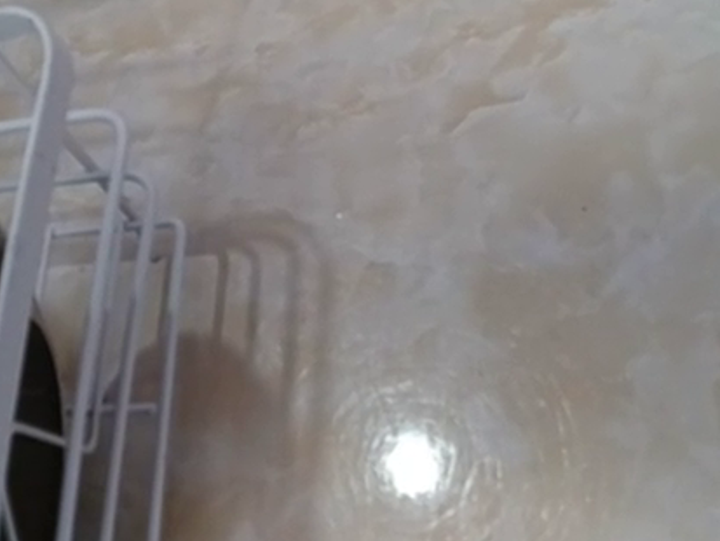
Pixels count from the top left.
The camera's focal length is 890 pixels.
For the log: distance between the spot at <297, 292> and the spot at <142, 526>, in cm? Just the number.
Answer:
9.0
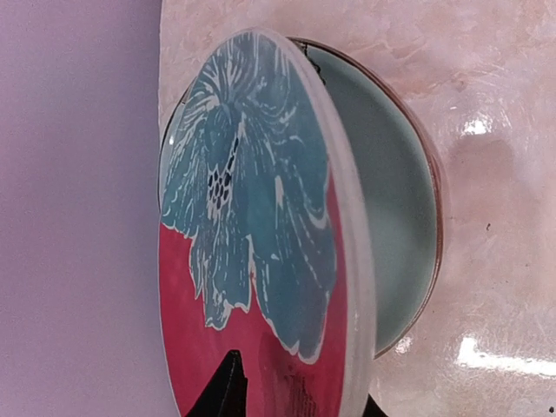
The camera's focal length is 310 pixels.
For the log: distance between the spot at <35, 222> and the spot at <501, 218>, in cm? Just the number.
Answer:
35.3
